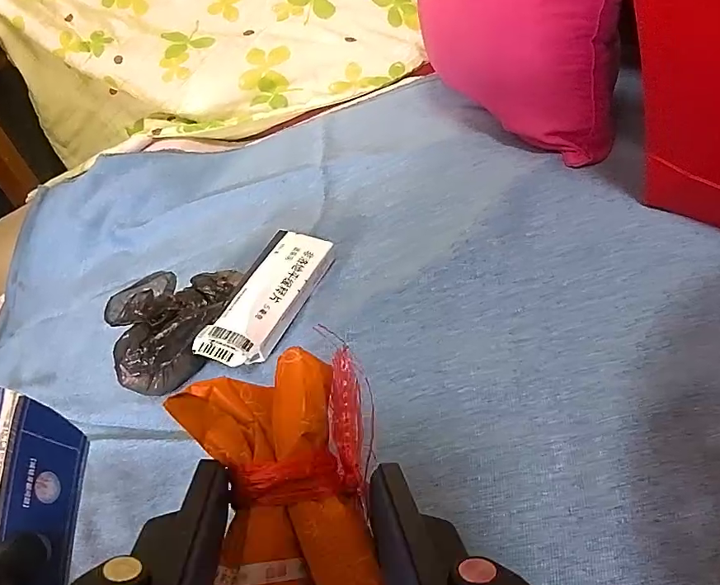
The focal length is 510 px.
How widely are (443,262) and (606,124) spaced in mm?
198

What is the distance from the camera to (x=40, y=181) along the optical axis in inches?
38.11

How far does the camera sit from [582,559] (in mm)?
170

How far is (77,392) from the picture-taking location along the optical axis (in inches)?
15.43

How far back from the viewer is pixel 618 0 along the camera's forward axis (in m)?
0.303

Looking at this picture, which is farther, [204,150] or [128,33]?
[128,33]

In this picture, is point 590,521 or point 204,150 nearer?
point 590,521

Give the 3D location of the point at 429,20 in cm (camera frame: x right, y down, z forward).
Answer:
(8.6, -30.8, 51.4)

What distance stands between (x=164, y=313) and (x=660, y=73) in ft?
1.134

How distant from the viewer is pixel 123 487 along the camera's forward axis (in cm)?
28.6

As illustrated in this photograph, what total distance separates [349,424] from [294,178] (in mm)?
441

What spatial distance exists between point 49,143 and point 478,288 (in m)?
1.125

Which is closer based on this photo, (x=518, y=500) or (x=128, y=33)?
(x=518, y=500)

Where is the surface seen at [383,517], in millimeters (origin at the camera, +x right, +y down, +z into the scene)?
(6, 45, 96)

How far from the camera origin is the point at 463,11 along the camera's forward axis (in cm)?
41.0

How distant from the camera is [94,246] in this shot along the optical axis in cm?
62.1

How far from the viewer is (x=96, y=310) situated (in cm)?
49.5
